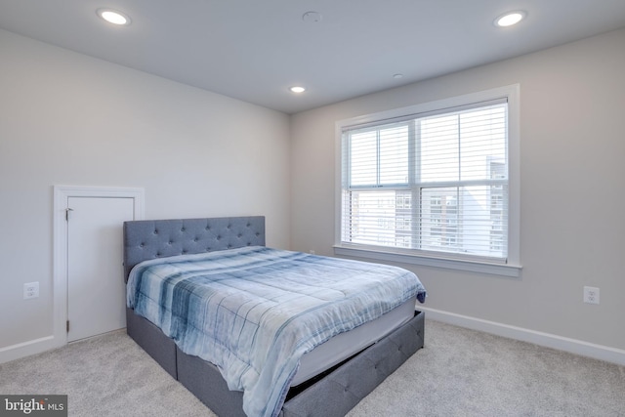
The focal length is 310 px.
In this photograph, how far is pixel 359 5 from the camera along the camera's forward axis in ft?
6.47

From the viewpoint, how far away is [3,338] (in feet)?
7.41

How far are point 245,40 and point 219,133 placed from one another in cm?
136

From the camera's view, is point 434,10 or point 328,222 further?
point 328,222

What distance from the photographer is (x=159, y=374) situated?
2.10 meters

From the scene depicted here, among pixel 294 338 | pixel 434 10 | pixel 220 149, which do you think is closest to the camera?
pixel 294 338

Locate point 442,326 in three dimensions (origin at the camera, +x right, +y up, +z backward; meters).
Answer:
(1.24, -1.12, -2.96)

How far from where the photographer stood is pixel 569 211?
2426 millimetres

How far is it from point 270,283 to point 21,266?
191cm

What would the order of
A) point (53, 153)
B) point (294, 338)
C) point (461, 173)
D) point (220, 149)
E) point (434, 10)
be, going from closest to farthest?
point (294, 338) → point (434, 10) → point (53, 153) → point (461, 173) → point (220, 149)

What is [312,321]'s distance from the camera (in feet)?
4.94

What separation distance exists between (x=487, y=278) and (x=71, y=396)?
10.5ft

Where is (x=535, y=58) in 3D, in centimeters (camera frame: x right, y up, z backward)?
(183, 123, -255)

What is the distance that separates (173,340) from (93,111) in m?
2.04

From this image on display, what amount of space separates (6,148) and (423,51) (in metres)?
3.26

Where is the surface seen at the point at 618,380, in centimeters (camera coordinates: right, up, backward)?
(200, -112, -203)

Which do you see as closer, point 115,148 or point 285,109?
point 115,148

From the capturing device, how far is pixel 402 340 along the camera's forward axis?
2193 mm

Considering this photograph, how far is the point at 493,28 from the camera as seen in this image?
7.29 feet

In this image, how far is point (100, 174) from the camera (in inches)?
106

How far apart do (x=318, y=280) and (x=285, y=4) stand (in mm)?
1806

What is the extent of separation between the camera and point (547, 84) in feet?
8.23

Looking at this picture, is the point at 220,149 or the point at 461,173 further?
the point at 220,149
